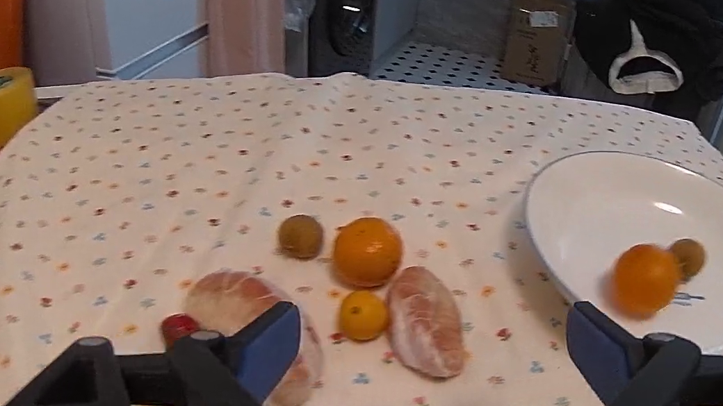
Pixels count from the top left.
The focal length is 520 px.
### Which is further into the scene, the small orange located at (363, 316) or the bench located at (163, 182)?
bench

### Can you tell me which is farther away, the yellow tape roll located at (0, 106) or the small brown-green fruit located at (300, 236)?
yellow tape roll

### Determine the physical width of the small orange located at (363, 316). Give it in inches. Number only.
1.0

### 2 inches wide hole, the small brown-green fruit located at (300, 236) pass or not
(yes/no)
Yes

